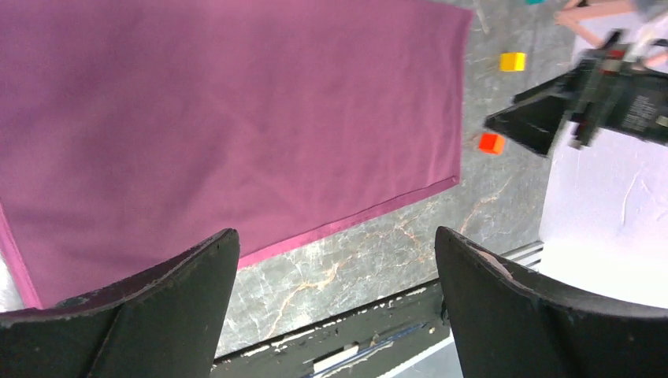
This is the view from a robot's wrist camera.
### Which way must you shift to be aligned with the cloth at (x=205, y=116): left or right? Tell me briefly.
From what I can see, left.

### How far in front of the end effector tip, along its axis, is the cloth? Tell me briefly.
Something like 13.4 centimeters.

